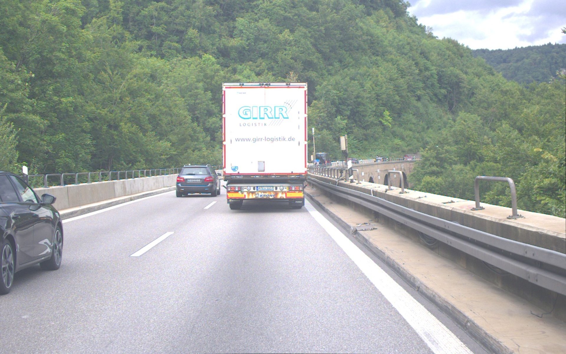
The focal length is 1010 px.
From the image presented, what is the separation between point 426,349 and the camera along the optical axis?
8.48 meters

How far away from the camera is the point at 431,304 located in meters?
11.0

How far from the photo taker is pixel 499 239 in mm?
10678

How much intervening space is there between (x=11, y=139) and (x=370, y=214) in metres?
17.1

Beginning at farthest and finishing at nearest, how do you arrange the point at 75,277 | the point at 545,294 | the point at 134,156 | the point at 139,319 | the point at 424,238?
the point at 134,156 > the point at 424,238 > the point at 75,277 > the point at 139,319 > the point at 545,294

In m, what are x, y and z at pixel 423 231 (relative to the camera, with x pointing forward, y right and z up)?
(15.29, 2.15, -0.87)

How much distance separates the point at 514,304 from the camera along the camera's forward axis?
32.1 ft

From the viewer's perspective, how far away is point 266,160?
29577mm

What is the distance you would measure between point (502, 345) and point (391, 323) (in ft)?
6.85

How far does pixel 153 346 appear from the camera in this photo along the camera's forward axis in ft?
28.4

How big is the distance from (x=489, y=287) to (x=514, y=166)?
2705 centimetres

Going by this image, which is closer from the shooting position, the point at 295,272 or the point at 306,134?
the point at 295,272

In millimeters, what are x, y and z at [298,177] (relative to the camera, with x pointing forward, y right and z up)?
(29615, 516, -125)

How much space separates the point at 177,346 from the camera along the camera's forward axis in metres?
8.68

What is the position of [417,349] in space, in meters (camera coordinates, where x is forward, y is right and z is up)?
(8.35, 1.13, -1.45)

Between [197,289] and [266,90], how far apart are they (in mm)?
17191

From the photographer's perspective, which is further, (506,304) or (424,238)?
(424,238)

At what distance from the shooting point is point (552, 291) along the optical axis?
8.12 meters

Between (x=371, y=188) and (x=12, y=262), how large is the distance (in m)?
17.9

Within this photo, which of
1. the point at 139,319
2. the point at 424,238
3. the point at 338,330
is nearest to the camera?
the point at 338,330

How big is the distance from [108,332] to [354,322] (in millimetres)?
2394

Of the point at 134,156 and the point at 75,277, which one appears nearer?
the point at 75,277

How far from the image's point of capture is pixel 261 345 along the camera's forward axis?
8.71 metres
